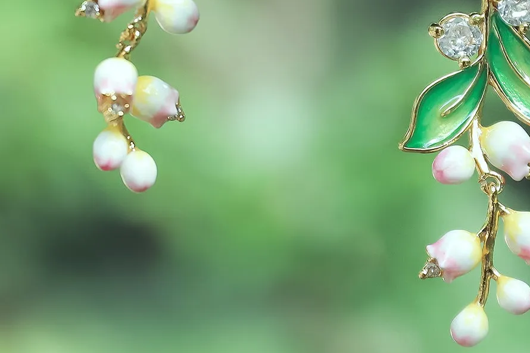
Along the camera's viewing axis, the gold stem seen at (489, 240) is 14.5 cm out.
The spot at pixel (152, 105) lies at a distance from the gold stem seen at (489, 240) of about 3.6 cm.
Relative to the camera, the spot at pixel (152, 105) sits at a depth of 14.2 cm.
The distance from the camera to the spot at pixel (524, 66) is 14.6 cm.
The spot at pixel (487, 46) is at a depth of 14.7 cm.
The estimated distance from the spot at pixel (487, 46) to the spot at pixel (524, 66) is 0.4 cm.
